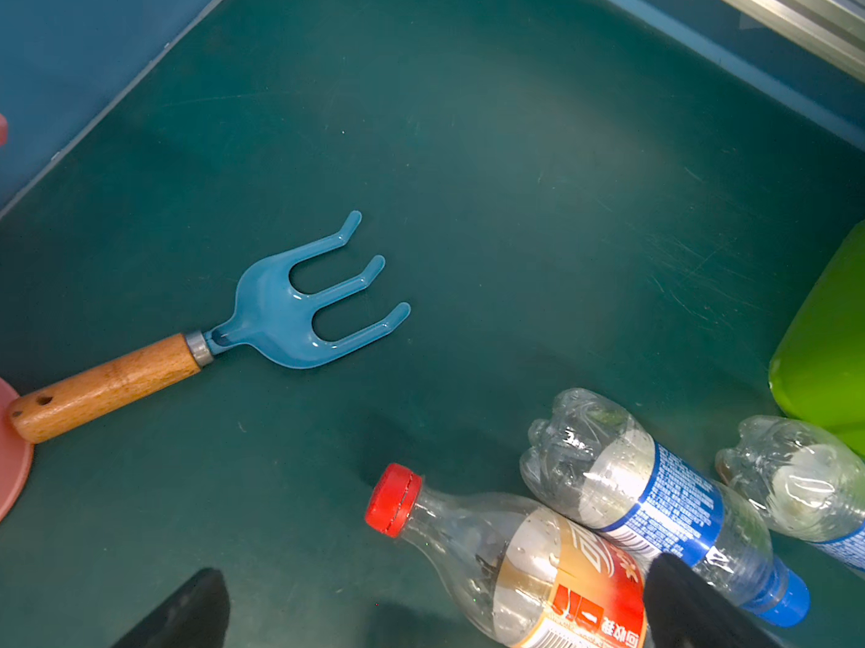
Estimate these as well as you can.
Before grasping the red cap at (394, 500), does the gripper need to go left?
Yep.

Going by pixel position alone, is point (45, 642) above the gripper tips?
Nope.

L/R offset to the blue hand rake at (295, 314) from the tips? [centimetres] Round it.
Left by 8 centimetres.

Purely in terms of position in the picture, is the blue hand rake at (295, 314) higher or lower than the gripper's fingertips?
Higher.

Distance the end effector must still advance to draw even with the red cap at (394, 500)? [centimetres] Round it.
8 centimetres.

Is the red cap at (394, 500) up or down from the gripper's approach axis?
Down.

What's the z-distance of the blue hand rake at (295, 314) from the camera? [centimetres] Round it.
24 centimetres.

